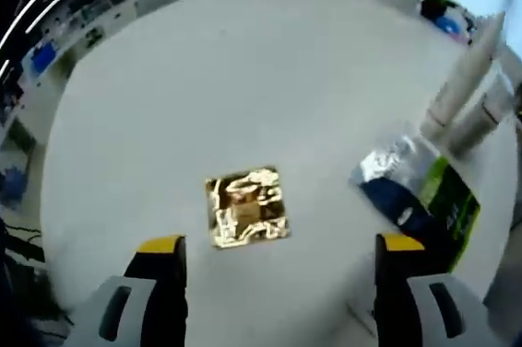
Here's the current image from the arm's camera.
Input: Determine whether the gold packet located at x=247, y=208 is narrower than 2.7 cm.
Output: no
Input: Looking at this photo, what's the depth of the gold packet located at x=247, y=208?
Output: 0.155 m from the camera.
